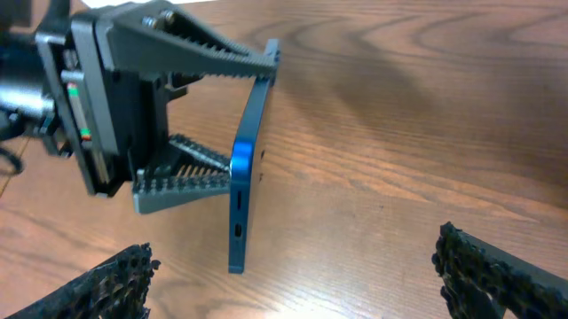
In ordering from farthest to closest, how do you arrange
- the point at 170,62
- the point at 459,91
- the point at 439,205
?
1. the point at 459,91
2. the point at 439,205
3. the point at 170,62

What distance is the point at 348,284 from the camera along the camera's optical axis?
356mm

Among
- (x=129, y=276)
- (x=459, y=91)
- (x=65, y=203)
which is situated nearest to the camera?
(x=129, y=276)

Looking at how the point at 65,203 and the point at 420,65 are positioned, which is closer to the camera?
the point at 420,65

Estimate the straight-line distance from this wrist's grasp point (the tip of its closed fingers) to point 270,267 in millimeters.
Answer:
321

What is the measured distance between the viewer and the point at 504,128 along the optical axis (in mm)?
354

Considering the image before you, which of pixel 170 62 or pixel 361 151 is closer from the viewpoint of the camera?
pixel 170 62

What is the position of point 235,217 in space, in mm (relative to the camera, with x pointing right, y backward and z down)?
(-18, -111, 23)

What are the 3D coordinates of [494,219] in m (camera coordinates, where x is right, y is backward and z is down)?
(0.246, -0.328, 0.070)

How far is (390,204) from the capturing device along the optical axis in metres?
0.37

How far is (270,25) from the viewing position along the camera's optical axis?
0.53 meters

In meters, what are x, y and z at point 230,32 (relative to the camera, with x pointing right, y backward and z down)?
(-0.100, -0.560, -0.246)

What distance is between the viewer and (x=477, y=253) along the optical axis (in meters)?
0.07

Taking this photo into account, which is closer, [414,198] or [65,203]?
[414,198]

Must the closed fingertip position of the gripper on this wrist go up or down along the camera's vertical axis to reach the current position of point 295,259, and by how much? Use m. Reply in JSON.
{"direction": "down", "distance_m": 0.101}

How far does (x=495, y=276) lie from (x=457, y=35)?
1.471ft

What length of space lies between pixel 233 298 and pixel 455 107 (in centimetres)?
39.7

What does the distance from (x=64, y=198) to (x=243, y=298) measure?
433 mm

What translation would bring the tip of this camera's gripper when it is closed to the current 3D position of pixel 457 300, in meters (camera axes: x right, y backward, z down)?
(0.052, 0.011, 0.007)

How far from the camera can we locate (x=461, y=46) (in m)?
0.40

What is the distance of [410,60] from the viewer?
16.59 inches

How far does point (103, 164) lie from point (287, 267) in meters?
0.29

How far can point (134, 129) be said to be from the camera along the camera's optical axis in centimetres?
17.7

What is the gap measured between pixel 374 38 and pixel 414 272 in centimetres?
34.4

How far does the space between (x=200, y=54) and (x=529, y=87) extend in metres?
0.42

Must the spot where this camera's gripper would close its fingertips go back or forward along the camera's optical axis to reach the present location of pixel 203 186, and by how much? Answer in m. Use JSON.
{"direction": "forward", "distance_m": 0.090}

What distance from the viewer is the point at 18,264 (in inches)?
21.70
